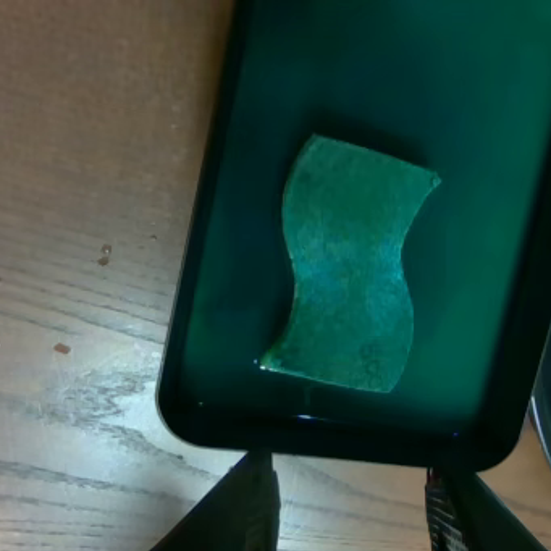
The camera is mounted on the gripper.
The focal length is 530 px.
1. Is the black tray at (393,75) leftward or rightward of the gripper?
Right
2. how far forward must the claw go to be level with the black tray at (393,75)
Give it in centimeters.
22.1 cm
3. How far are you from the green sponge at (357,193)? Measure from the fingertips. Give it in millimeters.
172 mm
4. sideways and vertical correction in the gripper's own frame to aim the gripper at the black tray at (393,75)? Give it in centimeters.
Right by 2.1 cm, then up by 5.4 cm
